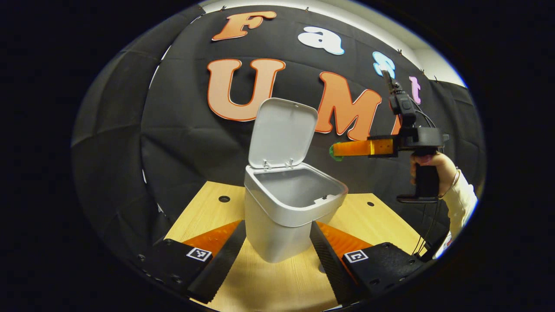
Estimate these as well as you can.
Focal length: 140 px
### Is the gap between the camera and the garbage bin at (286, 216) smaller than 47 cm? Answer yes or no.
Yes.

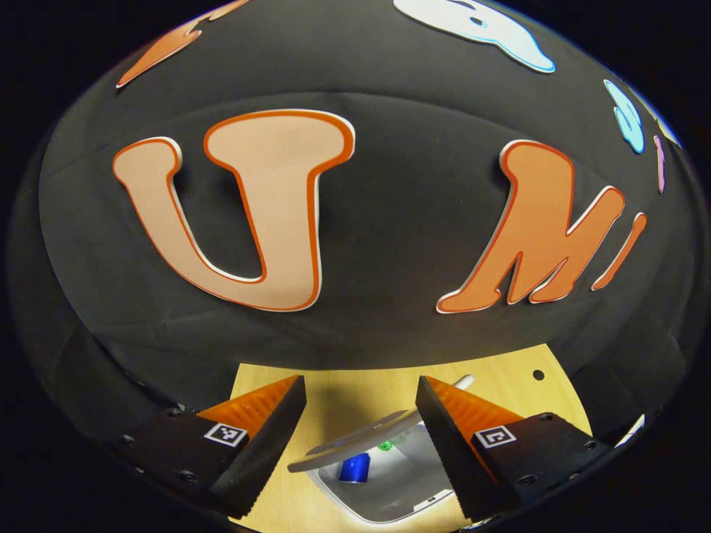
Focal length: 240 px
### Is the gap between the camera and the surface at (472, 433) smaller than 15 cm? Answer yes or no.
Yes.

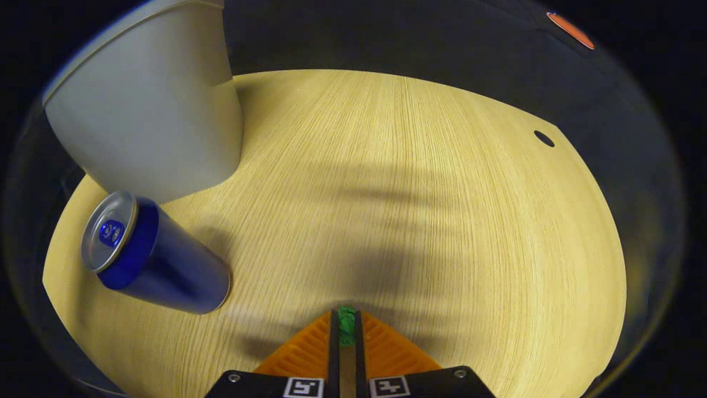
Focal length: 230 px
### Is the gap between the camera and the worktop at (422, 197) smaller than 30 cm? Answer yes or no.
Yes.

